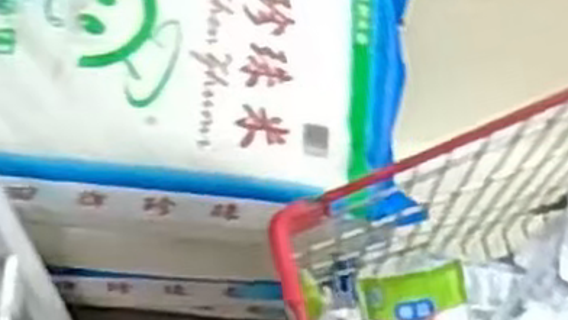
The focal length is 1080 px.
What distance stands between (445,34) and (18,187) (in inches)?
29.08

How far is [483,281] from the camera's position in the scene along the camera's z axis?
1130 mm

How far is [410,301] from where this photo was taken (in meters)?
1.098

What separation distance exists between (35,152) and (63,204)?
5.5 centimetres

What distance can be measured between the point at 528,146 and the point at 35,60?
18.28 inches

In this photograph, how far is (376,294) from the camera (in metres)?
1.124

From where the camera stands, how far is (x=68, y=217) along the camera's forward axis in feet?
3.336

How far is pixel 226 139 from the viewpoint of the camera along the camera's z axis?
1015 millimetres

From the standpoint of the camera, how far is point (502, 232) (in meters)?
1.156

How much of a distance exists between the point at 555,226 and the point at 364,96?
25.4cm

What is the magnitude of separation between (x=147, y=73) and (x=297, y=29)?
0.164 metres

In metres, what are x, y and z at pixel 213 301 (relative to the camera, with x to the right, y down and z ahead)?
(-0.081, 0.164, 1.241)

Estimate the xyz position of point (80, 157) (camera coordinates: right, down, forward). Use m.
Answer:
(-0.190, -0.003, 1.004)

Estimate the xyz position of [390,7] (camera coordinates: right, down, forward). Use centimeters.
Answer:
(11.4, -16.4, 117.4)

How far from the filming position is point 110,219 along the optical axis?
1032 millimetres

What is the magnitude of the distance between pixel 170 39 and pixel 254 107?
0.347 ft

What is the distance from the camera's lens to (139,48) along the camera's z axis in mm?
1035

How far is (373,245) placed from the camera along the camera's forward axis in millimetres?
1114
